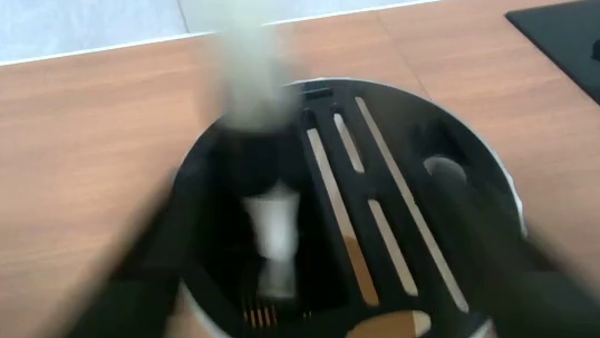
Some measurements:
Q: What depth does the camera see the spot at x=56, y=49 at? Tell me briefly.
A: Around 579 mm.
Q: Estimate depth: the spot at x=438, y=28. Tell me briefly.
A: About 591 mm from the camera.
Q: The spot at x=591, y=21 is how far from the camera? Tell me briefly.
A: 584 mm, roughly.
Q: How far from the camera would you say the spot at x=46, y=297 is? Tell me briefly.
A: 315 mm.
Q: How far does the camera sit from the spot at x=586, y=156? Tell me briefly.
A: I'd say 440 mm.
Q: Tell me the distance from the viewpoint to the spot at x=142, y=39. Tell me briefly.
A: Roughly 595 mm.
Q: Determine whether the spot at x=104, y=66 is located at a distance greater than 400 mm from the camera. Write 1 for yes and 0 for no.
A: 1
